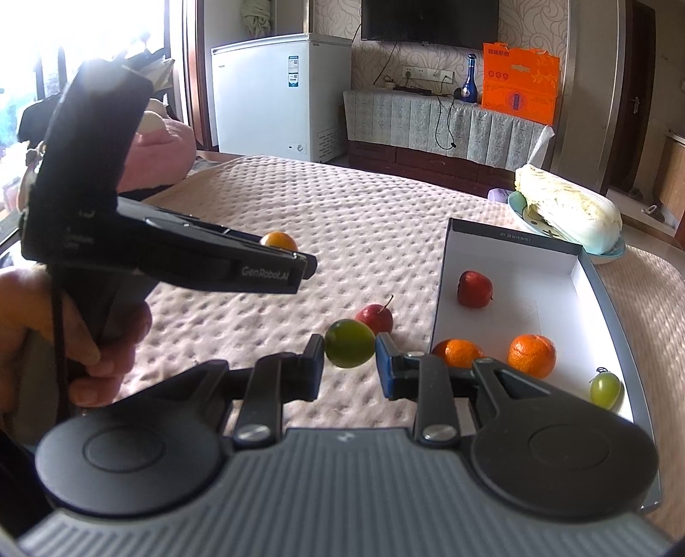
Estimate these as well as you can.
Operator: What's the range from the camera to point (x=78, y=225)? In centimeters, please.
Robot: 8.0 cm
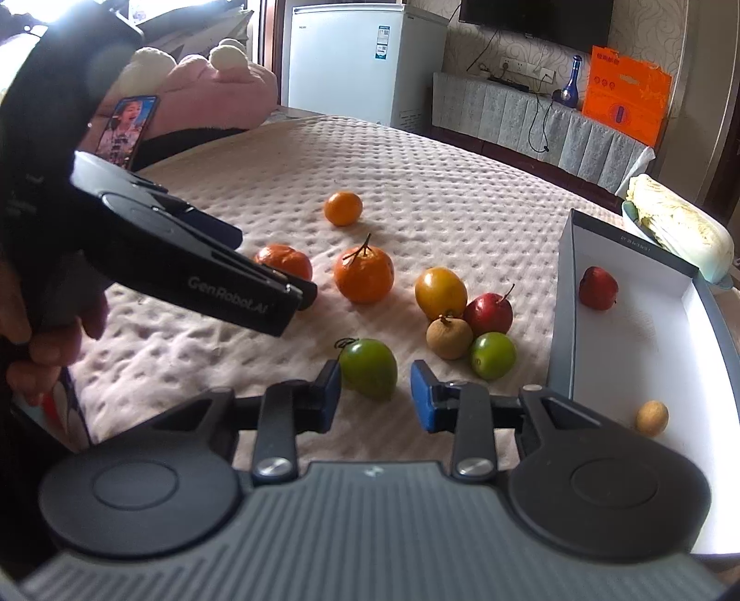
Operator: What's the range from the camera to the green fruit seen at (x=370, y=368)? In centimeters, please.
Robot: 14.9 cm
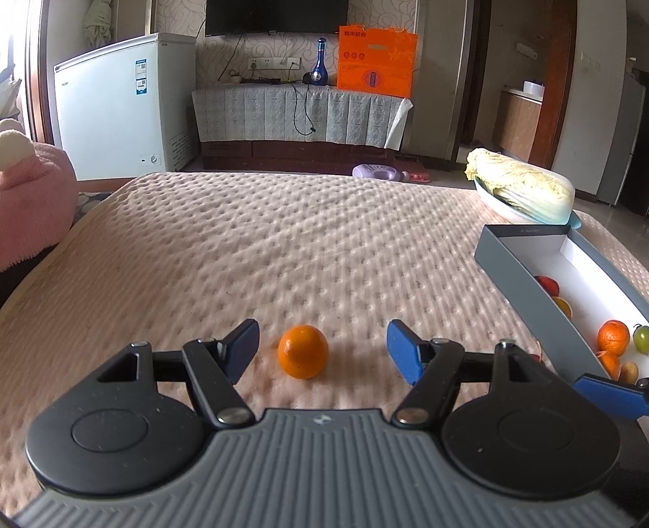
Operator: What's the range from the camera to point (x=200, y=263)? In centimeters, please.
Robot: 27.0 cm
